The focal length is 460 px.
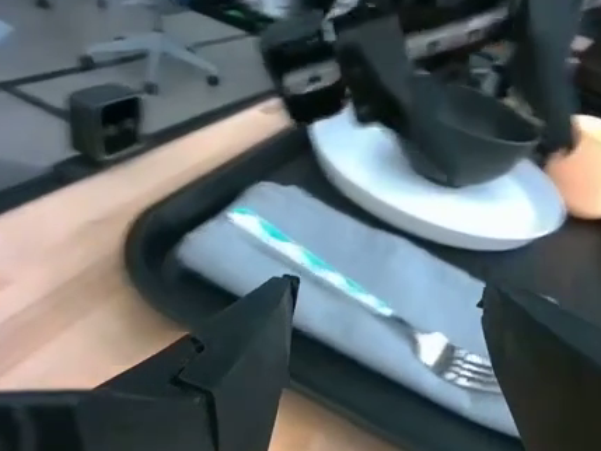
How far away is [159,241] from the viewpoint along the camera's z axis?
28.6 centimetres

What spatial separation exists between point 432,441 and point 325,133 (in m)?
0.286

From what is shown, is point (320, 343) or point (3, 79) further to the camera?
point (3, 79)

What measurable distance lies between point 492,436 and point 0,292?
268 mm

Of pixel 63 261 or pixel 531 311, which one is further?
pixel 63 261

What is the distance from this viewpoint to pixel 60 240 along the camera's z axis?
0.289 metres

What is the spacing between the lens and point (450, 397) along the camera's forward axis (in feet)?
0.788

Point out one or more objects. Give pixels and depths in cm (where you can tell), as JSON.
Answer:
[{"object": "dark bowl", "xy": [471, 133]}, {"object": "grey cloth", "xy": [325, 293], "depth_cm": 27.3}, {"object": "fork", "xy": [434, 345], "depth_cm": 26.4}]

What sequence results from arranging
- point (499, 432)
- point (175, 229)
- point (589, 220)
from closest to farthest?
1. point (499, 432)
2. point (175, 229)
3. point (589, 220)

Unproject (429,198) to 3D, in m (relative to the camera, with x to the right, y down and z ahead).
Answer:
(0.118, -0.025, 0.406)

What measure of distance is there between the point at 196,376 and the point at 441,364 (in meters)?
0.223

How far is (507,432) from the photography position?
231 mm

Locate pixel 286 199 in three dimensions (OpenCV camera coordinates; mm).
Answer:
(-9, -19, 337)

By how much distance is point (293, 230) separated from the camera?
313 mm

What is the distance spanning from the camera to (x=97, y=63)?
2535 millimetres

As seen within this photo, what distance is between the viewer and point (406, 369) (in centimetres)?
24.6

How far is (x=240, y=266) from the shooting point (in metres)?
0.270

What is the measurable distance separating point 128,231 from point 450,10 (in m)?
0.207
